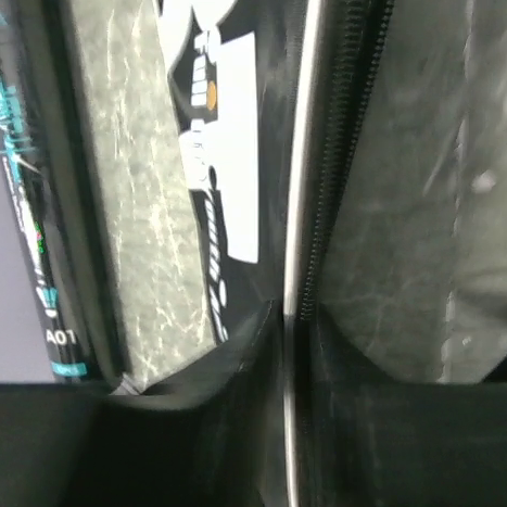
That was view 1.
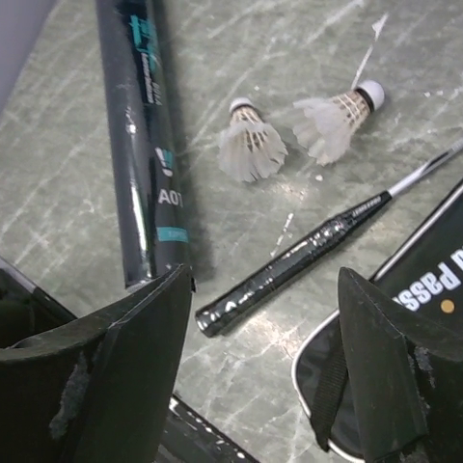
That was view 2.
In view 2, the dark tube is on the left.
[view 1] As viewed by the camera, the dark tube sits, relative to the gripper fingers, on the left.
